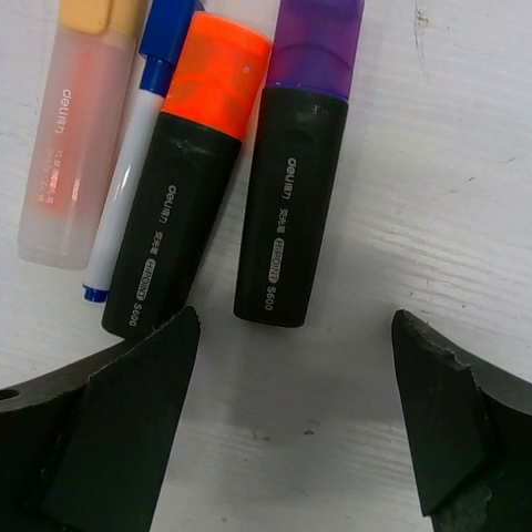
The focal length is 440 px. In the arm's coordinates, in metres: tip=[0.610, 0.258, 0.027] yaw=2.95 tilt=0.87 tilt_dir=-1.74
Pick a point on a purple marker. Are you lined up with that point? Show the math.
Purple marker: at (305, 94)
Where the gripper would land if it went straight down: (293, 320)
Gap right in the image ≈ 0.005 m
Gap up in the image ≈ 0.069 m
Image right, in the arm's axes = (cos(yaw), sin(yaw)) = (cos(2.95), sin(2.95)) = (-0.982, 0.190)
Image up, in the arm's axes = (-sin(yaw), cos(yaw)) = (-0.190, -0.982)
Move = gap right · image right + gap up · image up = 0.005 · (-0.982, 0.190) + 0.069 · (-0.190, -0.982) = (-0.018, -0.067) m
Target = tip + move = (0.610, 0.258) + (-0.018, -0.067) = (0.592, 0.191) m
Length of the move = √((-0.018)² + (-0.067)²) = 0.069 m
Lined up (within 0.02 m)? 0.069 ≥ 0.02, so no
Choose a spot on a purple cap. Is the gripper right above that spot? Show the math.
Purple cap: at (317, 32)
Where the gripper would land if it went straight down: (293, 320)
Gap right in the image ≈ 0.009 m
Gap up in the image ≈ 0.086 m
Image right, in the arm's axes = (cos(yaw), sin(yaw)) = (cos(2.95), sin(2.95)) = (-0.982, 0.190)
Image up, in the arm's axes = (-sin(yaw), cos(yaw)) = (-0.190, -0.982)
Move = gap right · image right + gap up · image up = 0.009 · (-0.982, 0.190) + 0.086 · (-0.190, -0.982) = (-0.025, -0.083) m
Target = tip + move = (0.610, 0.258) + (-0.025, -0.083) = (0.585, 0.175) m
Length of the move = √((-0.025)² + (-0.083)²) = 0.087 m
Lined up (within 0.02 m)? 0.087 ≥ 0.02, so no
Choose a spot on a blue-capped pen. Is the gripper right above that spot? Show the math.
Blue-capped pen: at (170, 16)
Where the gripper would land if it went straight down: (293, 320)
Gap right in the image ≈ -0.037 m
Gap up in the image ≈ 0.096 m
Image right, in the arm's axes = (cos(yaw), sin(yaw)) = (cos(2.95), sin(2.95)) = (-0.982, 0.190)
Image up, in the arm's axes = (-sin(yaw), cos(yaw)) = (-0.190, -0.982)
Move = gap right · image right + gap up · image up = -0.037 · (-0.982, 0.190) + 0.096 · (-0.190, -0.982) = (0.018, -0.101) m
Target = tip + move = (0.610, 0.258) + (0.018, -0.101) = (0.628, 0.157) m
Length of the move = √(0.018² + (-0.101)²) = 0.103 m
Lined up (within 0.02 m)? 0.103 ≥ 0.02, so no
